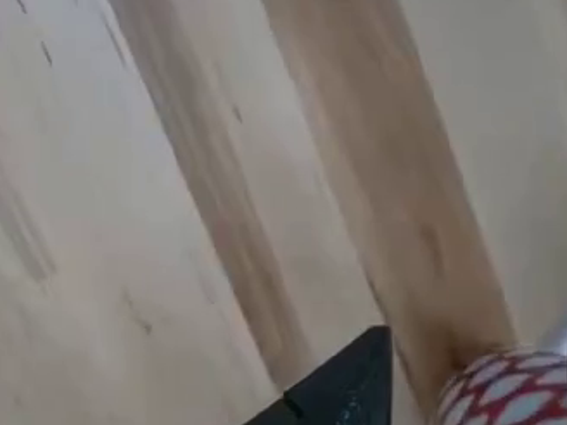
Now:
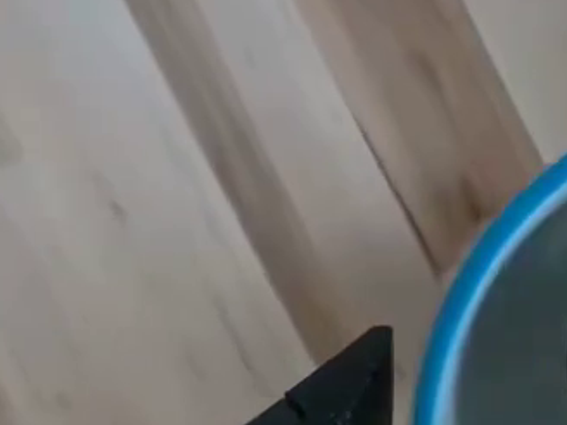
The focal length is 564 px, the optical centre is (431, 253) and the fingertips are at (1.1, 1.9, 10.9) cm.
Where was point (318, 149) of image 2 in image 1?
[331, 291]
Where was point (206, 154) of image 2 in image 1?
[232, 286]
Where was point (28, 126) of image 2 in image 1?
[65, 247]
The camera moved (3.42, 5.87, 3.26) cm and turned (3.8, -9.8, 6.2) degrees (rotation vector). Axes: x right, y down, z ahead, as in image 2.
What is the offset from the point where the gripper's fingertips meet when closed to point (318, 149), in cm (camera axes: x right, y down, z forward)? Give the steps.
Same point in image 1: (331, 291)
Lens distortion: small
With the camera's turn undone = (331, 291) rotated by (-3.8, 9.8, -6.2) degrees = (435, 333)
Disparity in y = 333 - 149 = 184 px
Pixels from centre = 333 - 253 = 80 px
Depth = (focal length * move down - pixels from centre * move ahead) / disparity = (564 * 5.87 - 80 * 3.26) / 184 = (3310.68 - 260.8) / 184 = 3049.88 / 184 = 16.6 cm
Right of the camera = (x - centre x) * depth / focal length = (318 - 431) * 16.6 / 564 = -3.3 cm
Down from the camera = (y - centre y) * depth / focal length = (149 - 253) * 16.6 / 564 = -3.1 cm
From the fingertips = (right, down, depth) - fingertips = (-3.3, -3.1, 16.6) - (1.1, 1.9, 10.9) = (-4.4, -5.0, 5.7) cm
Is that point where the fingertips would close? no
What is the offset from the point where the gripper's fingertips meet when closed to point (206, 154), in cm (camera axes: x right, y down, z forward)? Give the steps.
Same point in image 1: (232, 286)
Lens distortion: small
With the camera's turn undone = (232, 286) rotated by (-3.8, 9.8, -6.2) degrees = (341, 337)
Disparity in y = 337 - 154 = 183 px
Pixels from centre = 337 - 253 = 84 px
Depth = (focal length * move down - pixels from centre * move ahead) / disparity = (564 * 5.87 - 84 * 3.26) / 183 = (3310.68 - 273.84) / 183 = 3036.84 / 183 = 16.6 cm
Right of the camera = (x - centre x) * depth / focal length = (206 - 431) * 16.6 / 564 = -6.6 cm
Down from the camera = (y - centre y) * depth / focal length = (154 - 253) * 16.6 / 564 = -2.9 cm
From the fingertips = (right, down, depth) - fingertips = (-6.6, -2.9, 16.6) - (1.1, 1.9, 10.9) = (-7.7, -4.8, 5.7) cm
Is that point where the fingertips would close? no
